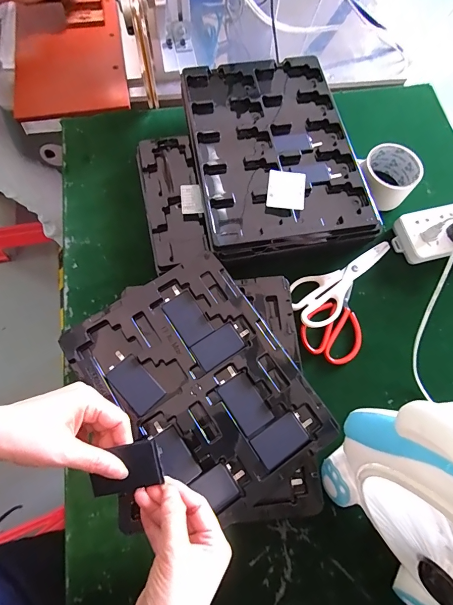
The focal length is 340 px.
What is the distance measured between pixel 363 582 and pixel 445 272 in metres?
0.383

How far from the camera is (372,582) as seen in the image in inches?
15.40

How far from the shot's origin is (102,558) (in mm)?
388

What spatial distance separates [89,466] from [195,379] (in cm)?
14.8

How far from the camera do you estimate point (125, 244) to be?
0.522m

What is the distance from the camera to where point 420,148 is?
0.603m

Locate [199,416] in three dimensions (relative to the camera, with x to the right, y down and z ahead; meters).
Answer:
(-0.031, 0.130, 0.388)

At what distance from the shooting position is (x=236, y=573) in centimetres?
38.9

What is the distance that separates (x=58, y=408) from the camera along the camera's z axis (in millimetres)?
287

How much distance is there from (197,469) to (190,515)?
0.073 metres

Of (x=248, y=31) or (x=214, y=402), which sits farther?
(x=248, y=31)

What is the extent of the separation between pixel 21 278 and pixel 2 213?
0.295 metres

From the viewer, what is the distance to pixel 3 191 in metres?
0.845

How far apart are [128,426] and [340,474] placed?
0.776ft

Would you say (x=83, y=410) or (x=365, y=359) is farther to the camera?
(x=365, y=359)

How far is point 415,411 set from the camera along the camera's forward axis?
10.18 inches

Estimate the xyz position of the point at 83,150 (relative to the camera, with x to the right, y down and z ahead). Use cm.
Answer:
(-24.2, -25.8, 57.5)

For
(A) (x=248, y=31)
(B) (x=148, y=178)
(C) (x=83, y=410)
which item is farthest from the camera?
(A) (x=248, y=31)

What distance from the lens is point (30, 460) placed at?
0.867ft

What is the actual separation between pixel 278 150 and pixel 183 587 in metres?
0.517

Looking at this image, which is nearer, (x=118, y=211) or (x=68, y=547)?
(x=68, y=547)

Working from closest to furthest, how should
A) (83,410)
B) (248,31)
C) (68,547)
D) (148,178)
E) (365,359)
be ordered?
(83,410) → (68,547) → (365,359) → (148,178) → (248,31)

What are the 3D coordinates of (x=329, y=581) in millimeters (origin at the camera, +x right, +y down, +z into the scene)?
(119, 322, 392)
